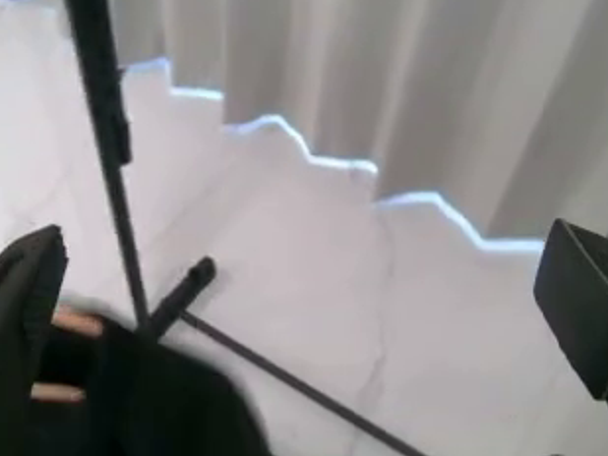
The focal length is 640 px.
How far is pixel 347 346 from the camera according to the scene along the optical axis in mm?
1187

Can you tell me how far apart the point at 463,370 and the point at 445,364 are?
0.033 metres

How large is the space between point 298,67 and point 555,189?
0.546m

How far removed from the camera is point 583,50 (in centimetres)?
97.6

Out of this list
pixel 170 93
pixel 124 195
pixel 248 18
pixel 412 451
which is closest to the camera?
pixel 124 195

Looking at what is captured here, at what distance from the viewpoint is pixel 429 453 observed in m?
1.077

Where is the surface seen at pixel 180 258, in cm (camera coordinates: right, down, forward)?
(-25.4, 6.1, 127.1)

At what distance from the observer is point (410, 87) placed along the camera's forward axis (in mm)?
1163

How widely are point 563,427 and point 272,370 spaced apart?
0.520 meters

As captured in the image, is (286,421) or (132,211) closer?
(286,421)

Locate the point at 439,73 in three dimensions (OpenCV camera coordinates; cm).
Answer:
(23.2, -26.9, 113.8)

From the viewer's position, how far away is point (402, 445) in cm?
107.9

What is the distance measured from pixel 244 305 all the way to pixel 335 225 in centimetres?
27.5

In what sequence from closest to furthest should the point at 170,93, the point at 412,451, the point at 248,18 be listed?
the point at 412,451 → the point at 248,18 → the point at 170,93

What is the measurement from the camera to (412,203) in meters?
1.376

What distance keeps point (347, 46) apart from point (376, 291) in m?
0.472

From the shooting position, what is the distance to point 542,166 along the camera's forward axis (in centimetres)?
114.2

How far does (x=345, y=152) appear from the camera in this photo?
4.521ft

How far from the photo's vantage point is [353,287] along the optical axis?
4.158 ft

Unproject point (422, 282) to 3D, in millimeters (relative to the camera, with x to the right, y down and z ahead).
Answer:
(232, 109, 1291)

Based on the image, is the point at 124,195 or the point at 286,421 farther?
the point at 286,421

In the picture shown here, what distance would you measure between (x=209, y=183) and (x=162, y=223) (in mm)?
146
